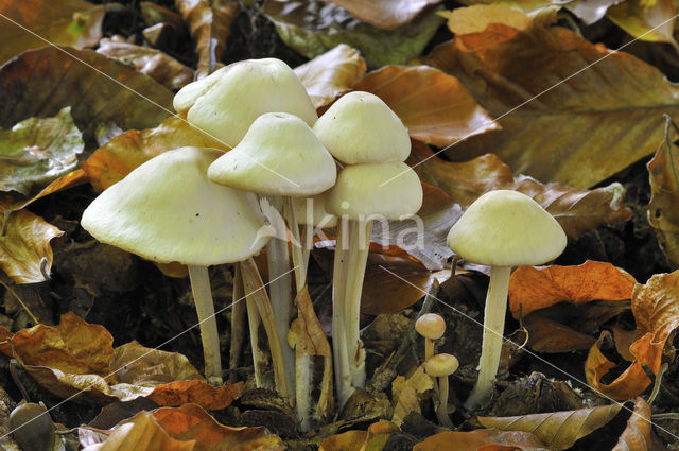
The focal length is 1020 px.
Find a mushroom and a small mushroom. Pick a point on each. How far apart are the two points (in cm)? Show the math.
Mushroom: at (353, 249), depth ≈ 27.6 cm
Small mushroom: at (503, 249), depth ≈ 25.4 cm
Gap in the image plane ≈ 3.7 cm
Depth gap = 27.6 − 25.4 = 2.2 cm
Straight-line distance = √(gap in the image plane² + depth gap²) = √(3.7² + 2.2²) = 4.3 cm
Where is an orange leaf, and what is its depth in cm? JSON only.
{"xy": [429, 103], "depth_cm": 36.3}
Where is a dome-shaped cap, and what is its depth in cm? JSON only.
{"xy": [178, 213], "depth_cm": 25.3}
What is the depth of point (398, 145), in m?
0.260
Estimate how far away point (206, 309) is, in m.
0.281
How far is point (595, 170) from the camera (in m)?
0.370
